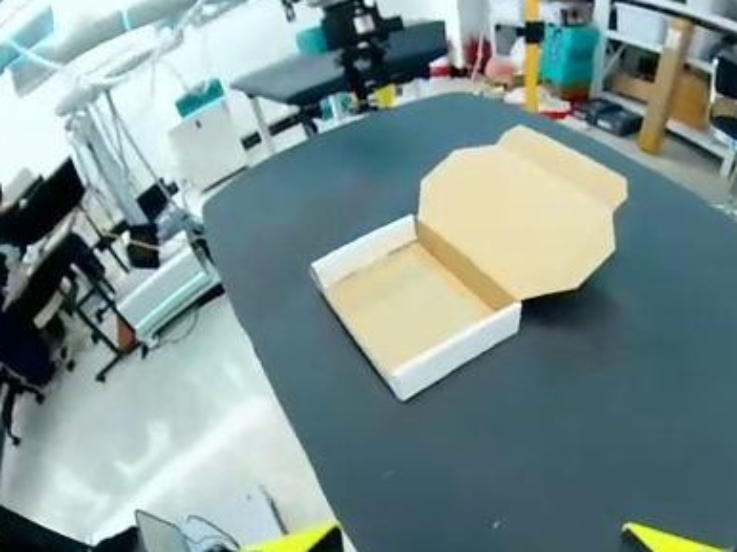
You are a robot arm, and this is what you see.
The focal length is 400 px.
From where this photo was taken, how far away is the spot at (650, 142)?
201cm

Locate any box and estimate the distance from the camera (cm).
(413, 297), 45cm

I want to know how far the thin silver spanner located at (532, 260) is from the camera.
not in view

